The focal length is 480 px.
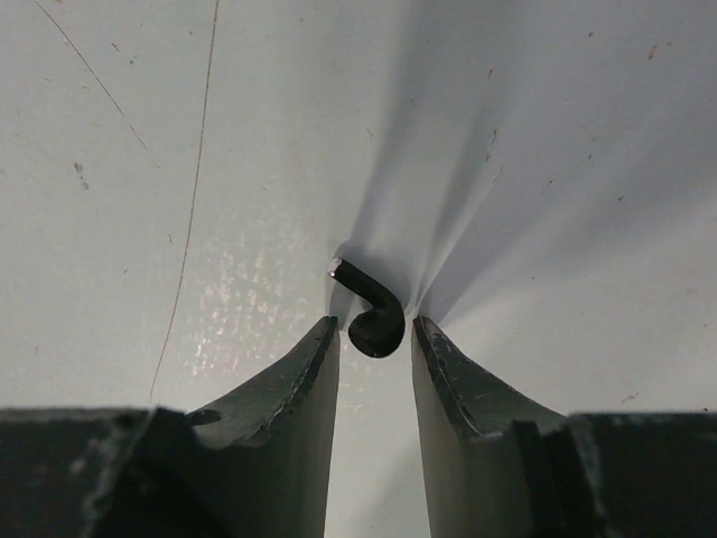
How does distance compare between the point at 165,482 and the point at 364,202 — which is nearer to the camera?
the point at 165,482

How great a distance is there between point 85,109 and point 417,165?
82 mm

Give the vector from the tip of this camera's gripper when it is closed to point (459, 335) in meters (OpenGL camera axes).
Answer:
(0.026, -0.003, -0.001)

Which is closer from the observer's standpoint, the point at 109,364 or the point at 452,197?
the point at 452,197

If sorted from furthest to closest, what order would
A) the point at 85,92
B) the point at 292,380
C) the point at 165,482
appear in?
the point at 85,92 → the point at 292,380 → the point at 165,482

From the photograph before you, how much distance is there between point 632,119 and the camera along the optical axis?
106 millimetres

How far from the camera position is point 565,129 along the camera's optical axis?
109 mm

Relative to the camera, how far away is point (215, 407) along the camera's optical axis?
8.0cm

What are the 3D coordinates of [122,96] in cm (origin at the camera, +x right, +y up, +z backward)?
(-5.6, 4.1, -11.6)

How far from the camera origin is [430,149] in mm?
116

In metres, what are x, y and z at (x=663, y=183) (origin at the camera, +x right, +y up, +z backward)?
(0.075, 0.021, -0.114)

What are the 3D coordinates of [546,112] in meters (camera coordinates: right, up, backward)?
(0.043, 0.036, -0.108)

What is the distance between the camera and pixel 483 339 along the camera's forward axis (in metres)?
0.15

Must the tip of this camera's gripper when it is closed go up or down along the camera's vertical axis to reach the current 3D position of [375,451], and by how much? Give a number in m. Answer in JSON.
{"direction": "down", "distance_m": 0.054}

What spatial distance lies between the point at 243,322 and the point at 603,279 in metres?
0.11

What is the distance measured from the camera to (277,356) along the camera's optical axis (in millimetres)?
163

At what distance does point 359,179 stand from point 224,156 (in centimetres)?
3.4

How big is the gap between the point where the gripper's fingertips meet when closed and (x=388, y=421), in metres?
0.05

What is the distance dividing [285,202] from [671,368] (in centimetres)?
13.1

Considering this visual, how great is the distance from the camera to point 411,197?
0.12 m

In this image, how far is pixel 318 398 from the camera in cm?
9.4

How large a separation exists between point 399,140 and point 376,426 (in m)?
0.11

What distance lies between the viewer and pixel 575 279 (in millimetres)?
133

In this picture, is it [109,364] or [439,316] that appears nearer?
[439,316]

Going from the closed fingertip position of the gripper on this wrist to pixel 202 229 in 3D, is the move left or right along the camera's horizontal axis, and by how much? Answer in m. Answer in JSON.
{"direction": "left", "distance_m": 0.049}

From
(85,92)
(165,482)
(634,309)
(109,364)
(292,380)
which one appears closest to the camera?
(165,482)
